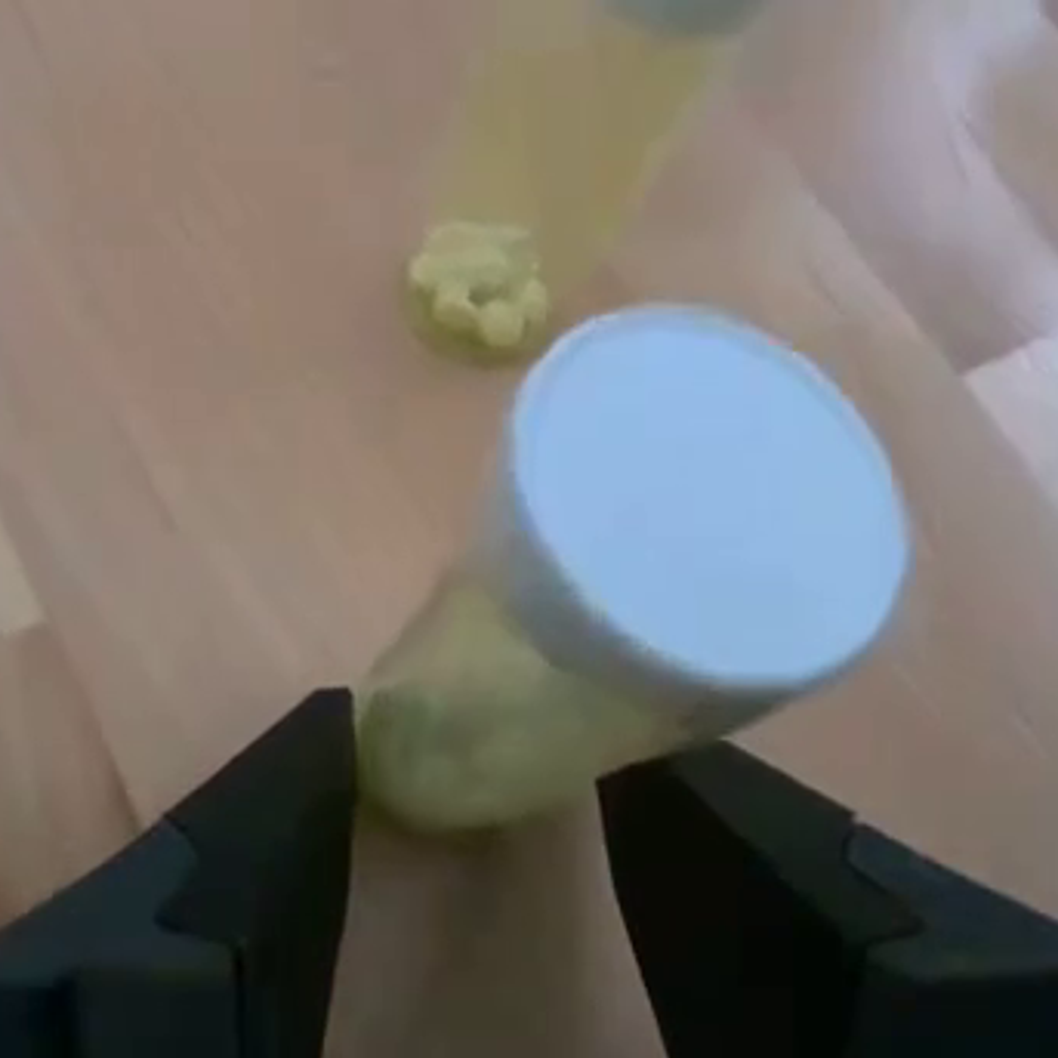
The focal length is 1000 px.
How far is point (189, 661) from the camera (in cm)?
11.0
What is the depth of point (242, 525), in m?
0.119
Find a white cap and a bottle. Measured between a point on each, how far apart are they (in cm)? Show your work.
White cap: pixel (695, 553), depth: about 5.6 cm
Bottle: pixel (587, 87), depth: about 10.1 cm
Offset in the image plane: about 4.7 cm
Depth offset = 10.1 - 5.6 = 4.5 cm
Total distance = sqrt(offset in the image plane^2 + depth offset^2) = sqrt(4.7^2 + 4.5^2) = 6.5 cm
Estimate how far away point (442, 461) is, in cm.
12.9
